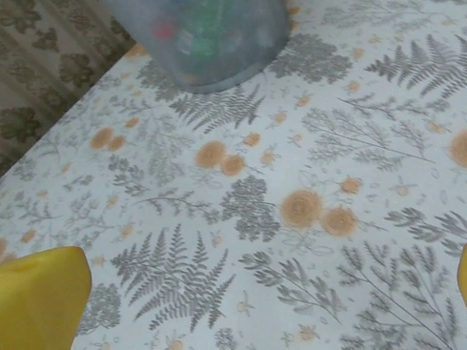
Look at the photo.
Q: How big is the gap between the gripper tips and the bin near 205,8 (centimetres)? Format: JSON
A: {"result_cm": 38.4}
